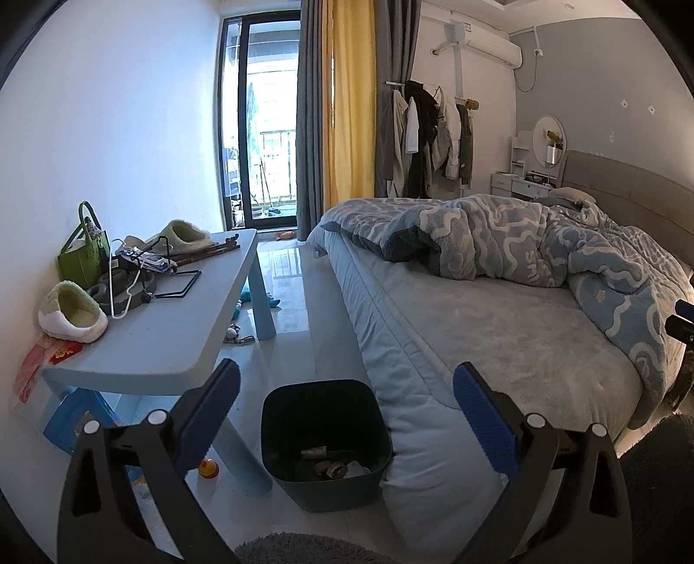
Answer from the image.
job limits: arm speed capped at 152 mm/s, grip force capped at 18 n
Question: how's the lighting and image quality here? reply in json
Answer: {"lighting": "daylight from the glass door, dimmer in the foreground", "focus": "mostly clear", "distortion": "wide-angle curve with dark corners"}

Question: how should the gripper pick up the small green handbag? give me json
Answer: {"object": "green handbag", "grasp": "close on the looped handle", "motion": "lift straight up slowly", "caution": "avoid snagging the white cable and nearby items"}

Question: From the camera's point of view, which is nearer: the table seen at (174, 330) or the spot at (410, 268)?
Answer: The table seen at (174, 330) is closer.

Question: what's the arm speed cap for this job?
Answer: the arm speed is capped at 152 mm/s.

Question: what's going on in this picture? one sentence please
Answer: it's a wide view of a bedroom with a rumpled bed on the right, a cluttered pale table on the left, and a glass door with yellow and grey curtains at the back.

